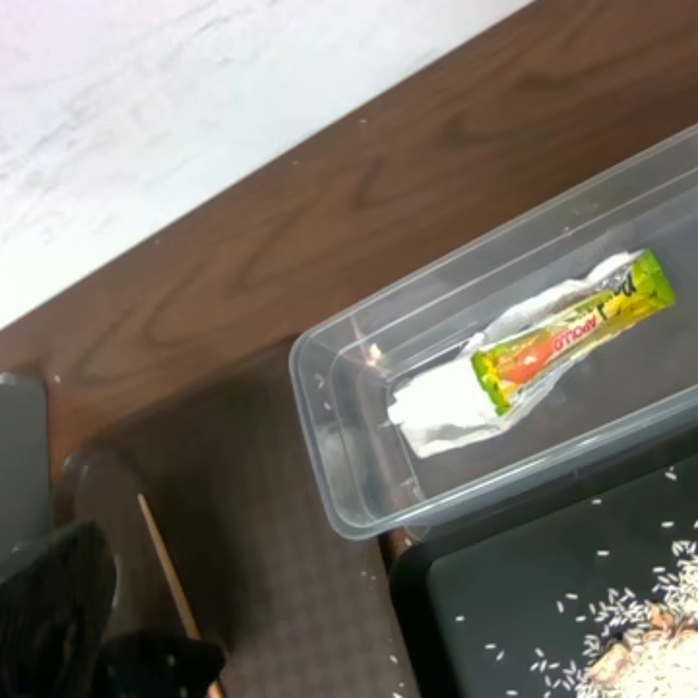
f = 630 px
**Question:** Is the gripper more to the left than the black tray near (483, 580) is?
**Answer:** Yes

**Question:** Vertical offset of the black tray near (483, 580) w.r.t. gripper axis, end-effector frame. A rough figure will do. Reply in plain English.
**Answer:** Moving 238mm down aligns it.

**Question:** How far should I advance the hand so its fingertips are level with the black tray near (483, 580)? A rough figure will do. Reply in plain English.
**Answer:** It's 238mm.

